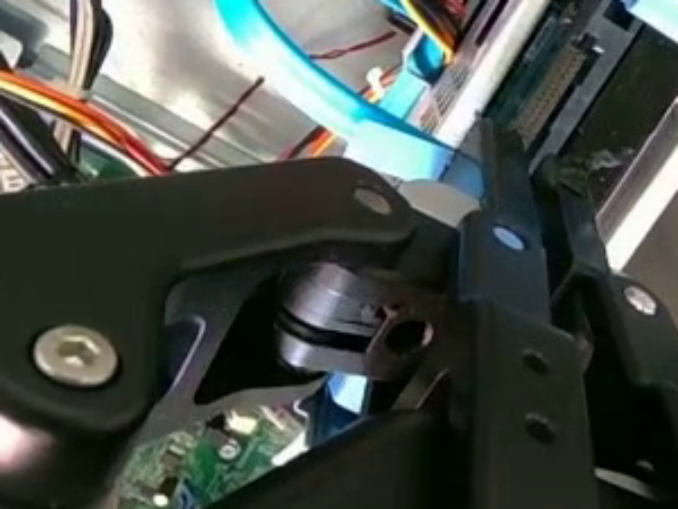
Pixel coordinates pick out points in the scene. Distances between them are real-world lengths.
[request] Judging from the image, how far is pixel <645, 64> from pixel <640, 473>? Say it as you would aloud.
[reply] nine centimetres
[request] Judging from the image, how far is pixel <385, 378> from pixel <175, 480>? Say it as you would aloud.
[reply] twenty-six centimetres
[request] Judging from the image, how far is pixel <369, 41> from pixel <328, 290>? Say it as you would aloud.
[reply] twenty centimetres
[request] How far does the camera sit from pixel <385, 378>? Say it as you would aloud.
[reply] eleven centimetres
